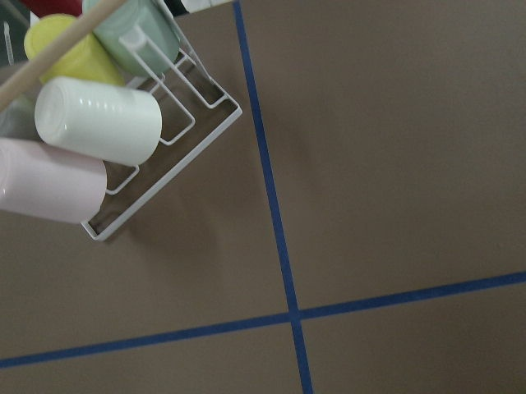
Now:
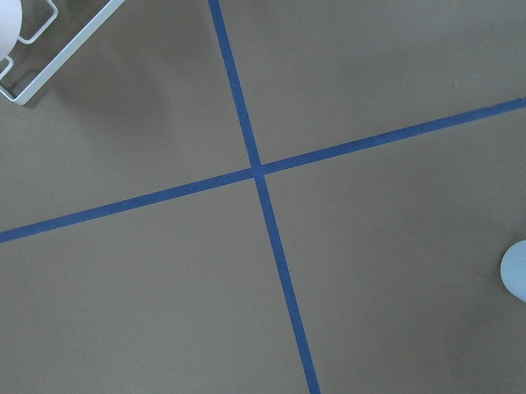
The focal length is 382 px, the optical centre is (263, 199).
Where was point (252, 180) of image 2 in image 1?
[289, 324]
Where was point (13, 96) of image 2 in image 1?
[96, 233]
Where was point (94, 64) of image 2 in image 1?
[163, 209]
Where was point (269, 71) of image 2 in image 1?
[311, 222]
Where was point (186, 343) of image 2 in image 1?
out of view
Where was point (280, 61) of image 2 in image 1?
[321, 213]
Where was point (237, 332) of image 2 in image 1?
out of view
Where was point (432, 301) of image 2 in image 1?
out of view
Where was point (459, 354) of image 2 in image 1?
out of view
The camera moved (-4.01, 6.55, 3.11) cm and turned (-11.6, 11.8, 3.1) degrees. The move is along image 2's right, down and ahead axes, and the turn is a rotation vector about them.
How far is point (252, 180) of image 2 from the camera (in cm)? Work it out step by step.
Match in image 1: (289, 324)
Lens distortion: small
Corrected for the turn = (289, 324) rotated by (11.6, -11.8, -3.1) degrees = (215, 243)
Parallax in y = 243 − 180 = 63 px
Pixels from centre = 243 − 199 = 44 px
Depth = (focal length × move down − pixels from centre × move ahead) ÷ parallax = (382 × 6.55 − 44 × 3.11) ÷ 63 = (2502.1 − 136.84) ÷ 63 = 2365.26 ÷ 63 = 37.5 cm
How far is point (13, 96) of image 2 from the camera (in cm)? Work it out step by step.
Match in image 1: (96, 233)
Lens distortion: small
Corrected for the turn = (96, 233) rotated by (11.6, -11.8, -3.1) degrees = (-8, 167)
Parallax in y = 167 − 96 = 71 px
Pixels from centre = 167 − 199 = -32 px
Depth = (focal length × move down − pixels from centre × move ahead) ÷ parallax = (382 × 6.55 − (-32) × 3.11) ÷ 71 = (2502.1 − (-99.52)) ÷ 71 = 2601.62 ÷ 71 = 36.6 cm
